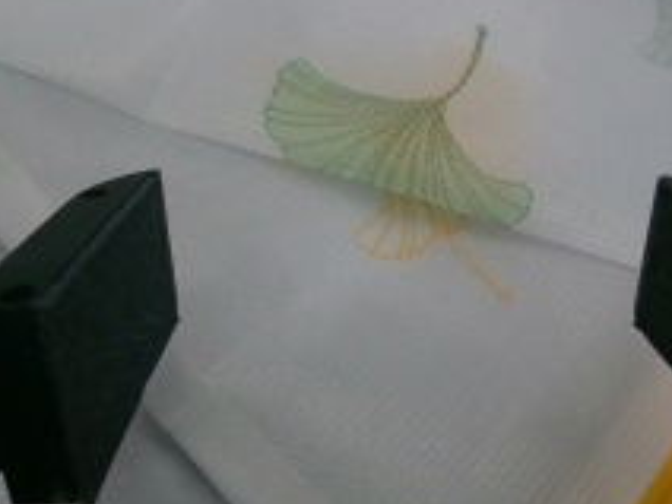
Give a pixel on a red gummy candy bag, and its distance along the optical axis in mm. Not in frame.
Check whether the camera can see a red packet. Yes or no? No.
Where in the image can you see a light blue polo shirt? No light blue polo shirt in view.
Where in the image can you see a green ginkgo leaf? 397,141
